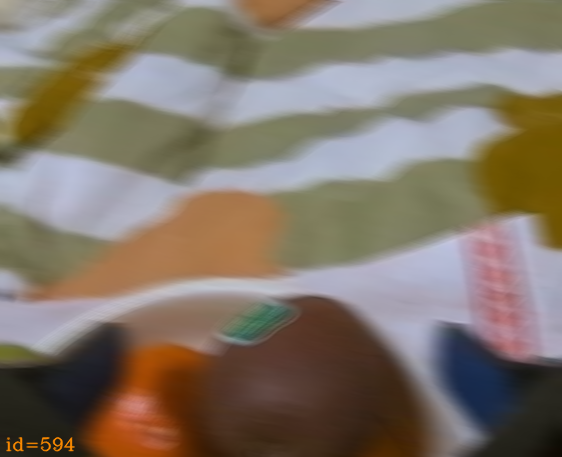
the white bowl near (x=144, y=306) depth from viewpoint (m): 0.21
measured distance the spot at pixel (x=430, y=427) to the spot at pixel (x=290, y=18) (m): 0.57
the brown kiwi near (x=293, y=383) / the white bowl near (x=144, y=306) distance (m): 0.09
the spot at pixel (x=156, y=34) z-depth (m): 0.62
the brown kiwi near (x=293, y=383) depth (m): 0.14
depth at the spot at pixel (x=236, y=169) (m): 0.54
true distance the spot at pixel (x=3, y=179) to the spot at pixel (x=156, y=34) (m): 0.25
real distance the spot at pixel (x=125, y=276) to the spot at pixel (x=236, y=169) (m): 0.15
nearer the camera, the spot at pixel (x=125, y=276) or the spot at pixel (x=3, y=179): spot at pixel (x=125, y=276)
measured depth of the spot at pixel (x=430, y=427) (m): 0.17
